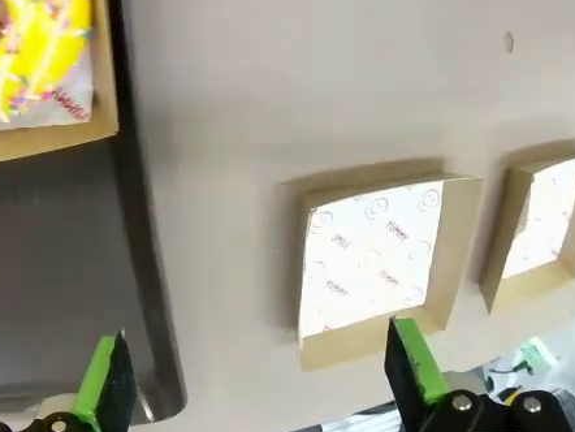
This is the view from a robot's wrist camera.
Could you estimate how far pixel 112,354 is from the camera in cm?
12.3 cm
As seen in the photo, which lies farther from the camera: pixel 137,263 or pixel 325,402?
pixel 325,402
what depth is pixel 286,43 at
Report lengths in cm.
24.4 cm
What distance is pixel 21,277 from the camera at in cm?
25.5 cm
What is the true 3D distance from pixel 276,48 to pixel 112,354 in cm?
18.3 cm
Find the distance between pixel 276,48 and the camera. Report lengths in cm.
24.4 cm
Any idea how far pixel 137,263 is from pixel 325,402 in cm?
24.1 cm
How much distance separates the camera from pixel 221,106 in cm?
25.0 cm
